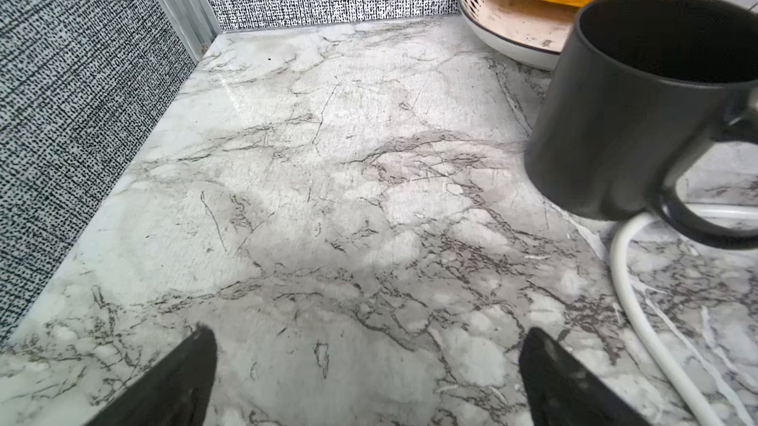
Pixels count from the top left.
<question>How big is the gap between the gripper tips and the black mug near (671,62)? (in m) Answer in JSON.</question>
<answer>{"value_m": 0.216}</answer>
